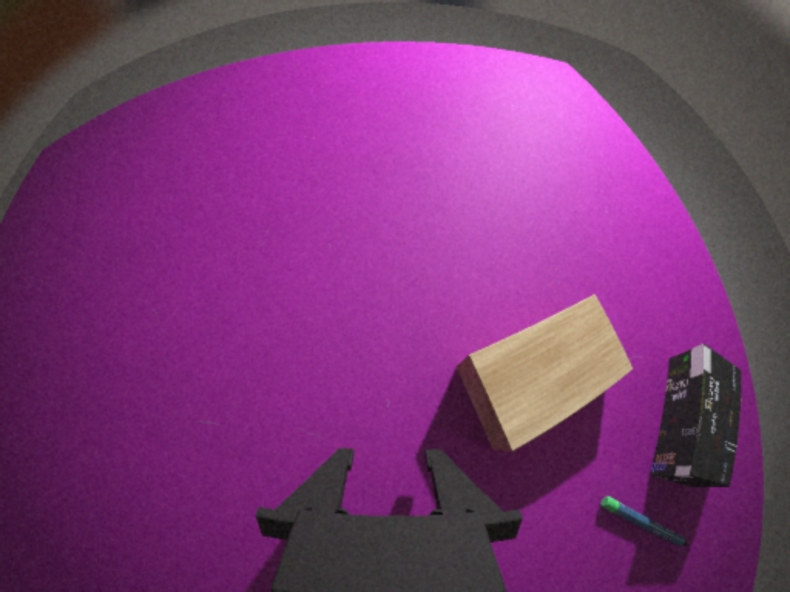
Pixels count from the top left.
### Which way, up or down in the wrist camera picture, should the jaws move so they point straight at the block @ (x=543, y=373)?
up

### Forward gap along the gripper's axis between gripper tips and the block @ (x=543, y=373) in mm?
8mm

### What is the separation between the fingertips and the pen in mm?
203mm

### So if I just push forward from here, do I pass within 30mm of point (x=292, y=378)?
nope

### So how far away from us is the box @ (x=699, y=420) in this picture in mm?
135mm

### Hey, is point (x=701, y=322) within 800mm of your fingertips right now?
yep

